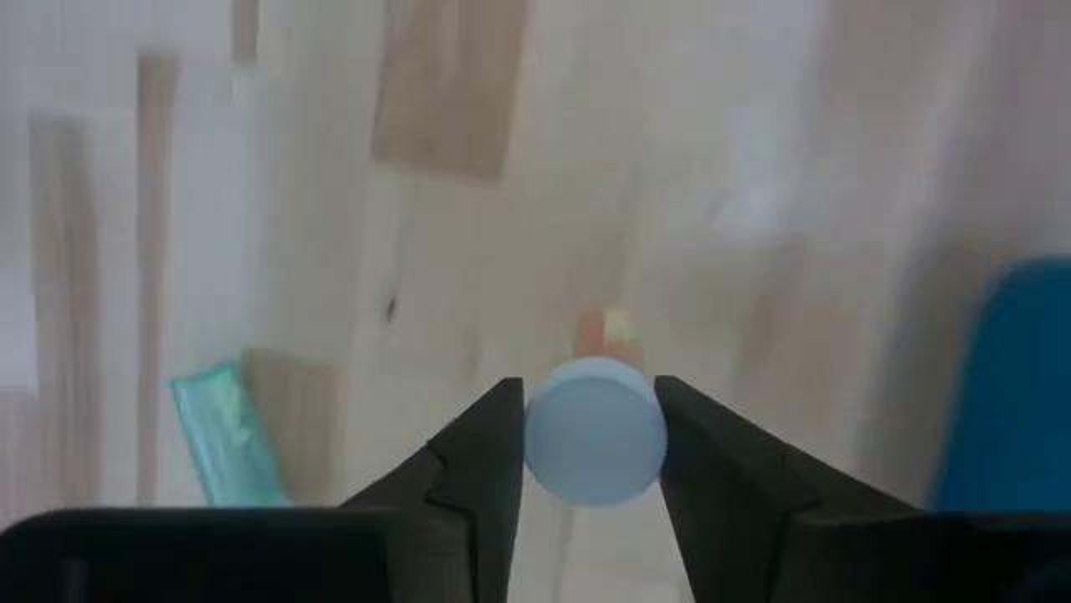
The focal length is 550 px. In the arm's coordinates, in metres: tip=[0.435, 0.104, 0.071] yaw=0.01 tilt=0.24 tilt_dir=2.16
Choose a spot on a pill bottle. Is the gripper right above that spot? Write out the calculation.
Pill bottle: pixel (589, 434)
Where the gripper would land: (590, 399)
Gap right in the picture ~ 0.000 m
Gap up in the picture ~ -0.001 m
Picture right, in the arm's axes = (cos(yaw), sin(yaw)) = (cos(0.01), sin(0.01)) = (1.000, 0.010)
Picture up, in the arm's axes = (-sin(yaw), cos(yaw)) = (-0.010, 1.000)
Move = gap right * picture right + gap up * picture up = 0.000 * (1.000, 0.010) + (-0.001) * (-0.010, 1.000) = (0.000, -0.001) m
Goal = tip + move = (0.435, 0.104) + (0.000, -0.001) = (0.435, 0.103) m
Distance to move = sqrt(0.000**2 + (-0.001)**2) = 0.001 m
Lined up (within 0.02 m)? 0.001 < 0.02, so yes
